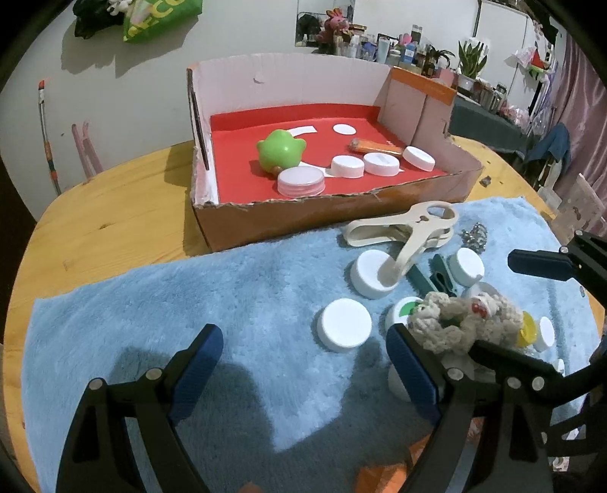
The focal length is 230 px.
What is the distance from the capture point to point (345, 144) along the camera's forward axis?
0.26 metres

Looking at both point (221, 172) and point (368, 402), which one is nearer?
point (368, 402)

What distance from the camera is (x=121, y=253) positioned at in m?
0.15

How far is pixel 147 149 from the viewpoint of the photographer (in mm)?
819

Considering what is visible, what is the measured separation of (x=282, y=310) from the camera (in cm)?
13.2

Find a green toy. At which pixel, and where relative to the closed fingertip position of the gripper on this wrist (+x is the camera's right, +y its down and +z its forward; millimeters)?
(281, 150), offset (-20, -132, 54)

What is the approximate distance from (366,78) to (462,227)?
9.86 inches

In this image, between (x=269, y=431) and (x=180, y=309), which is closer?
(x=269, y=431)

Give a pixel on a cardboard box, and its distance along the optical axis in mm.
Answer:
[296,224], 151 mm

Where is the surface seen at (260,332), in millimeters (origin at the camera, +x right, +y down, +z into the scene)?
(-24, 38, 123)

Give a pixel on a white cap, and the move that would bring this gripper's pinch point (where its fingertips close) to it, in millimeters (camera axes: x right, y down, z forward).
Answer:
(344, 329), offset (22, 0, -13)

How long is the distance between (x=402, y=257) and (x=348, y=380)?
0.242 ft

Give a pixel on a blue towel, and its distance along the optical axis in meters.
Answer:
(152, 322), 0.119 meters

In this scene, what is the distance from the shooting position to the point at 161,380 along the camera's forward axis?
63mm

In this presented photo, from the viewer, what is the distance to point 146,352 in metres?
0.11

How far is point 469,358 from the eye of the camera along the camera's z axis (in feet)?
0.32

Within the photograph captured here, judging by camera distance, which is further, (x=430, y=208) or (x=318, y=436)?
(x=430, y=208)

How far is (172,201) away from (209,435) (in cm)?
19.7

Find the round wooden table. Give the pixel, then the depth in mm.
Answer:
(114, 212), 182 mm

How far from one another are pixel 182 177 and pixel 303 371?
224 millimetres

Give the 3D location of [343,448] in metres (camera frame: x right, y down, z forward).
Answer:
(0.020, 0.094, 0.089)

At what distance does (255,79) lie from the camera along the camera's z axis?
217 millimetres
